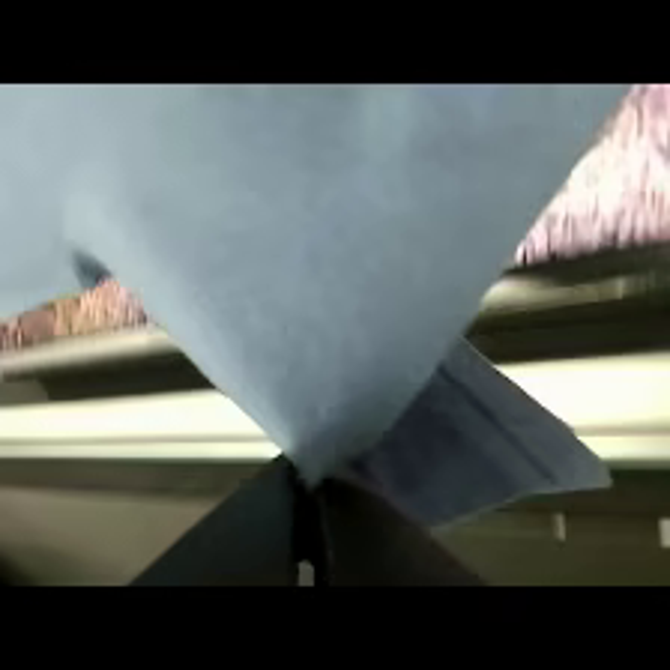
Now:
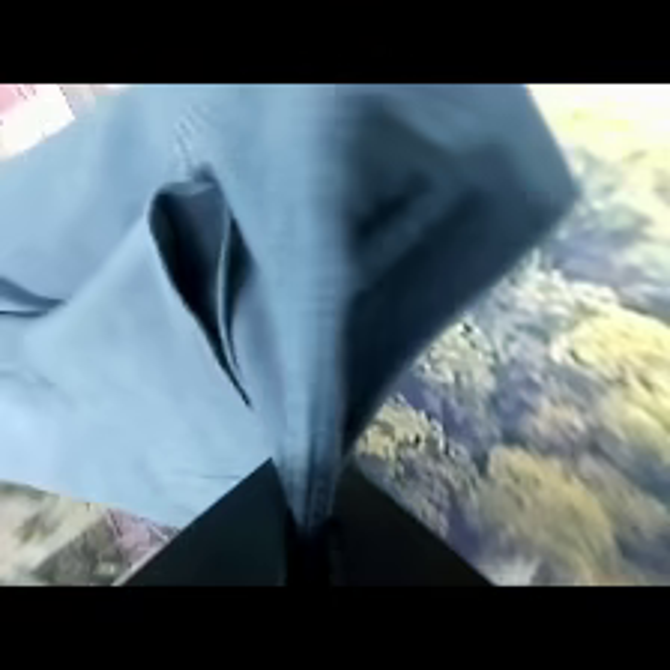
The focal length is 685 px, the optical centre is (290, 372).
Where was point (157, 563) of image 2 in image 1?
on the gripper
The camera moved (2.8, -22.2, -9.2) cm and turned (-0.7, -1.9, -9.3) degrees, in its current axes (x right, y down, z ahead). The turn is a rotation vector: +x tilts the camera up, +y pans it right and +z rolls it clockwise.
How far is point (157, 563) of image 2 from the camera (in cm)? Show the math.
In image 1: it moves with the camera, so can't triangulate
Depth ≈ 13.0 cm
